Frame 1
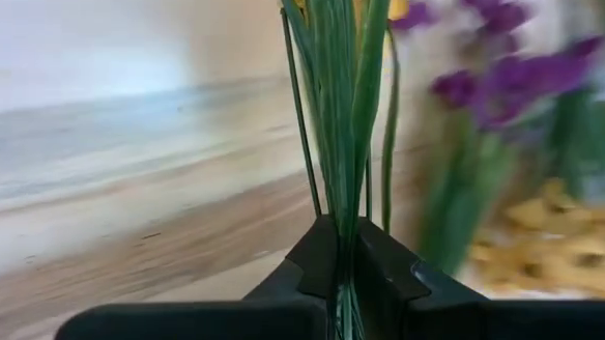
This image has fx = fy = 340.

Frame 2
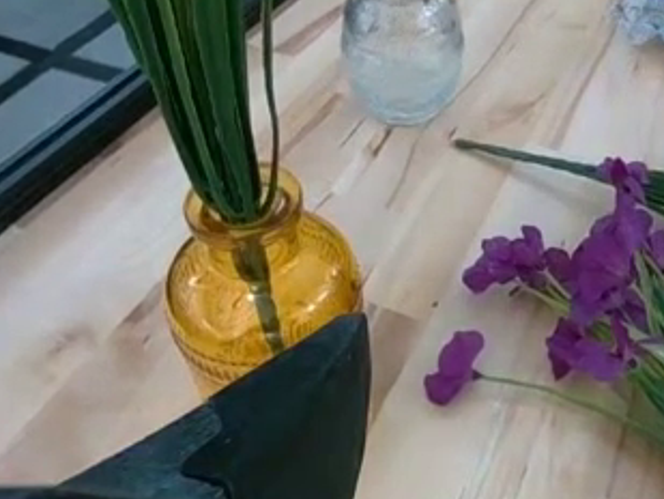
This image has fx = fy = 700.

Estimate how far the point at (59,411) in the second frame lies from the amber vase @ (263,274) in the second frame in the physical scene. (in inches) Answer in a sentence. The real-world distance between the amber vase @ (263,274) in the second frame and the point at (59,411) in the second frame is approximately 6.1 inches.
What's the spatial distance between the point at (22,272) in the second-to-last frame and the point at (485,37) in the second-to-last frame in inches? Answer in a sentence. Measured in 3D, the distance from the point at (22,272) in the second-to-last frame to the point at (485,37) in the second-to-last frame is 10.7 inches.
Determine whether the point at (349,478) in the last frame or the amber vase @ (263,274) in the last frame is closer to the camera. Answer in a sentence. Between the point at (349,478) in the last frame and the amber vase @ (263,274) in the last frame, the one closer to the camera is the point at (349,478) in the last frame.
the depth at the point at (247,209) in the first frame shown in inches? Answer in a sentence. From where the picture was taken, the point at (247,209) in the first frame shown is about 6.6 inches away.
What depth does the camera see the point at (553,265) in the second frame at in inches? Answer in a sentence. The camera depth at the point at (553,265) in the second frame is 12.0 inches.
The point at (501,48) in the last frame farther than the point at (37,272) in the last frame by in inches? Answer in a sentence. Relative to the camera, the point at (501,48) in the last frame is deeper than the point at (37,272) in the last frame by 4.3 inches.
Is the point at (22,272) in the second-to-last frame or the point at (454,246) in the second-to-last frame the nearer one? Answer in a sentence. Between the point at (22,272) in the second-to-last frame and the point at (454,246) in the second-to-last frame, the one that comes first in depth is the point at (22,272) in the second-to-last frame.
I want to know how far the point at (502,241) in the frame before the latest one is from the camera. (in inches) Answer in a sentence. Measured from the camera, the point at (502,241) in the frame before the latest one is 8.7 inches away.
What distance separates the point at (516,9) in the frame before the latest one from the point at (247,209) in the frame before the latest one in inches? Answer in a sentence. A straight line from the point at (516,9) in the frame before the latest one to the point at (247,209) in the frame before the latest one would be 8.1 inches long.
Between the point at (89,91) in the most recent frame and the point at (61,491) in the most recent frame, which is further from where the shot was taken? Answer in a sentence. Of the point at (61,491) in the most recent frame and the point at (89,91) in the most recent frame, the one farther from the camera is the point at (89,91) in the most recent frame.
